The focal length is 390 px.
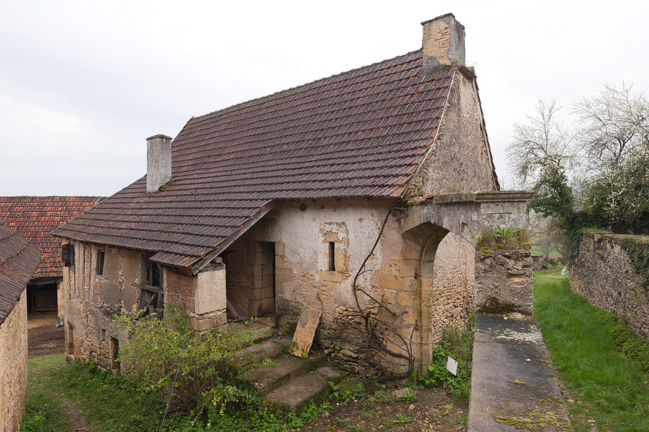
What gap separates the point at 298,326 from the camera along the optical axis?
8.09 m

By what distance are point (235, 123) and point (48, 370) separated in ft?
31.7

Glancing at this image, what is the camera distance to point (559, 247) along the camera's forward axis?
860 inches

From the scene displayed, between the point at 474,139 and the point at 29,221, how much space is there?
777 inches

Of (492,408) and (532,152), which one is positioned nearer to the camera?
(492,408)

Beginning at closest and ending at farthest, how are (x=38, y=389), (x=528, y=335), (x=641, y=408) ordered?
(x=528, y=335)
(x=641, y=408)
(x=38, y=389)

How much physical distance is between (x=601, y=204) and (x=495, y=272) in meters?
14.0

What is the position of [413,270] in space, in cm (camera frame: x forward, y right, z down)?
(707, 163, 99)

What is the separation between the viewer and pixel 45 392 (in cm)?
989

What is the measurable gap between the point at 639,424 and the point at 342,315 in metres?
4.87

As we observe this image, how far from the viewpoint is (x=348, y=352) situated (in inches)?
301

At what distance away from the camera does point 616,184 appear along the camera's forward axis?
15383mm

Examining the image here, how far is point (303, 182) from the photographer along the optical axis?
8328mm

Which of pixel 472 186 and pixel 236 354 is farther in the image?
pixel 472 186

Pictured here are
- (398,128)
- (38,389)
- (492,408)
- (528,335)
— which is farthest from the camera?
(38,389)

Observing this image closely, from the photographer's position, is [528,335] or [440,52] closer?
[528,335]

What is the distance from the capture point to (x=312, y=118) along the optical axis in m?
10.4

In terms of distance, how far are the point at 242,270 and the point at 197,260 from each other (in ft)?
10.2

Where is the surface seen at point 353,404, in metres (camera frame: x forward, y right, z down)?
(6.79, 0.52, 3.32)

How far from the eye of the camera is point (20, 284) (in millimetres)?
5551

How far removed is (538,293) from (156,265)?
15331mm

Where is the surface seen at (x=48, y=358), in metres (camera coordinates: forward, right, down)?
(13.18, -9.44, 4.89)

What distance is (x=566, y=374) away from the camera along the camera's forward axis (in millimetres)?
7855
